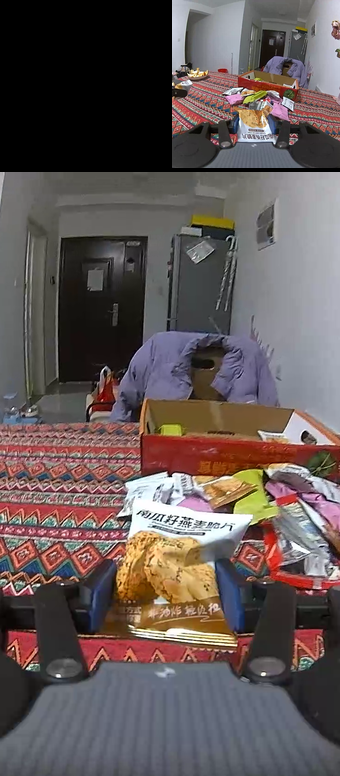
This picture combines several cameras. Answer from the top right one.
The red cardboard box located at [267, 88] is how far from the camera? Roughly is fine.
19 inches
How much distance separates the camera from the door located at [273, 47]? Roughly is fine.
181 inches
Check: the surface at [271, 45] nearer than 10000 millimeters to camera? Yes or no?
yes
